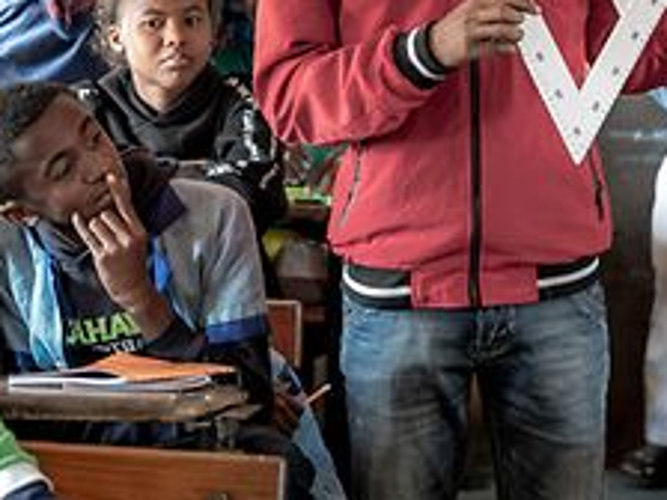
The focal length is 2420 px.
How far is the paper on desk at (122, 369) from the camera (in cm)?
326.2
